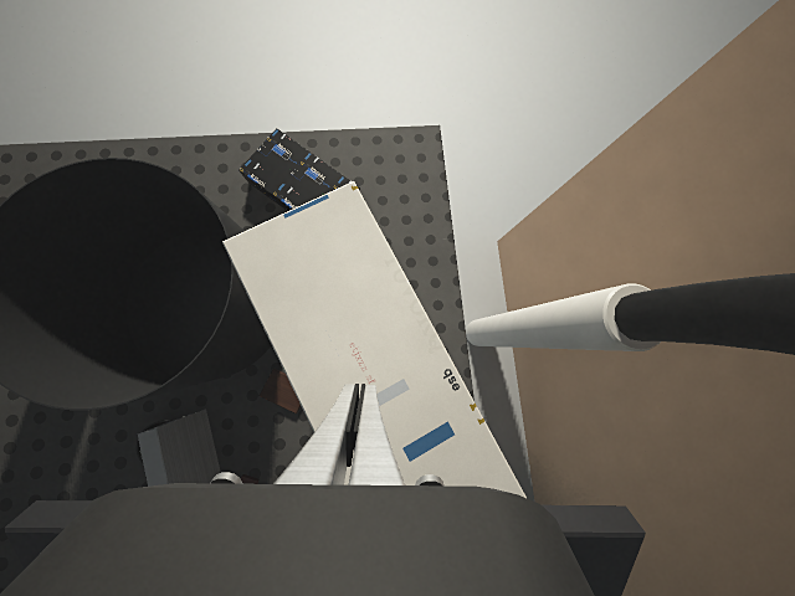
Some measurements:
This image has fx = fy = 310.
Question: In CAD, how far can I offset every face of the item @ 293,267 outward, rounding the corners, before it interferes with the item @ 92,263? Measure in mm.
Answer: 38

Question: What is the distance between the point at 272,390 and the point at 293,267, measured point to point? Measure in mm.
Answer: 278

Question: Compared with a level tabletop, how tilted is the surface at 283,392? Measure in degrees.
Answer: 0

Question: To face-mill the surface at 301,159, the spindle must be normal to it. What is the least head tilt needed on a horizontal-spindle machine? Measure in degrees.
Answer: 90

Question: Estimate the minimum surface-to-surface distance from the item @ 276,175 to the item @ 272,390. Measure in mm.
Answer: 178

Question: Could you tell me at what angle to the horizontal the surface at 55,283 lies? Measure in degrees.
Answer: 89

